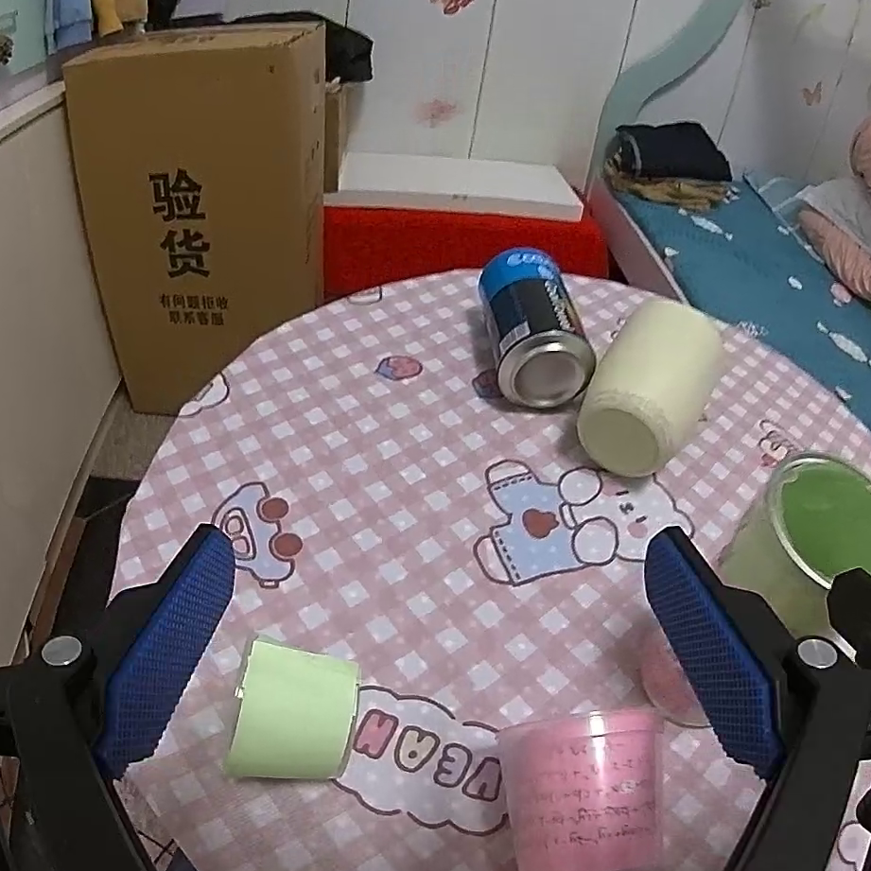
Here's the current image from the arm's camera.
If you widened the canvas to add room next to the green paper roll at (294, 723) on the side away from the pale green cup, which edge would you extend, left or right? left
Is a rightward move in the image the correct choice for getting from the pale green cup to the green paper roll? no
